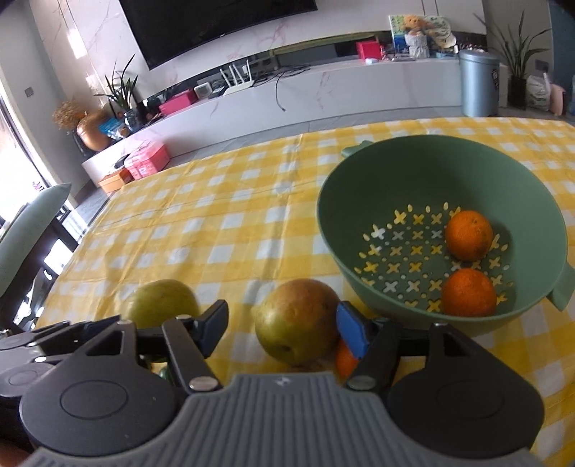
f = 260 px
Tell me how far into the scene point x=453, y=102 sits, measured from the camera.
Answer: 4.2 feet
What's the depth of point x=108, y=199 in this frame?
Answer: 5.8 feet
Find which of point x=468, y=57 and point x=399, y=163 lies farther from the camera.
Answer: point x=468, y=57
dist point x=294, y=56 to point x=229, y=145?
Answer: 2.5 feet
Point x=326, y=294 is how far from point x=108, y=199?
Answer: 7.1 feet
Tell me: point x=326, y=294 or point x=229, y=145, which is nearer the camera?
Answer: point x=326, y=294
how far between point x=453, y=102 and point x=468, y=57
Answer: 1.2 feet
So how far away from us is point x=294, y=56 in this picture?
Answer: 4.9 feet
